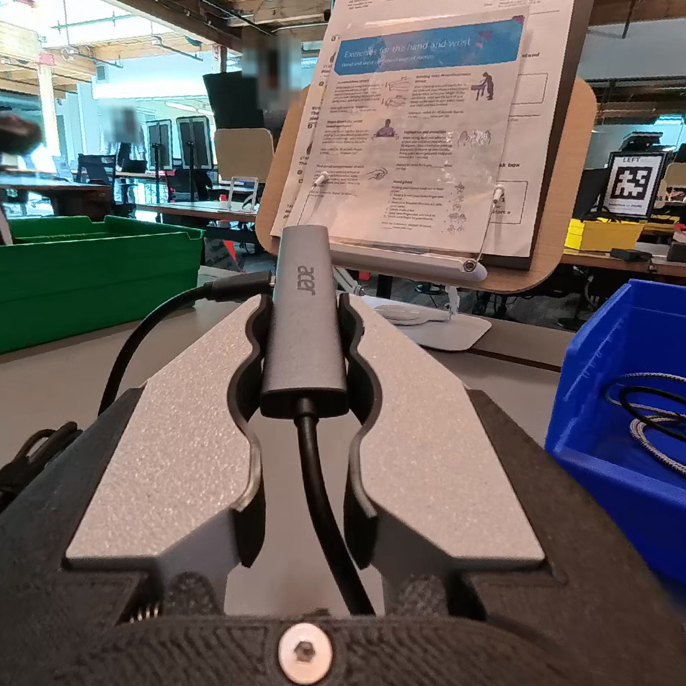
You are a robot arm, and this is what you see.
Operator: Distance from camera: which is greater, the spot at pixel 137,196 or the spot at pixel 427,89? Format: JSON
Robot: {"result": "spot at pixel 137,196"}
Operator: Which sits in front relative to the camera, the spot at pixel 196,523 or the spot at pixel 285,467? Format: JSON
Robot: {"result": "spot at pixel 196,523"}
Operator: Which one is less deep in the scene, the spot at pixel 614,570 or the spot at pixel 439,184? Format: JSON
Robot: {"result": "spot at pixel 614,570"}
Operator: distance from the spot at pixel 439,184 to the spot at pixel 67,651 (meters)? Format: JSON
Robot: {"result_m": 0.504}
Operator: Is the spot at pixel 67,651 more than 0.02 m from where the picture was taken? Format: JSON
Robot: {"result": true}
Operator: distance the spot at pixel 614,570 and the spot at pixel 427,89
Answer in meters. Format: JSON
Robot: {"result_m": 0.554}
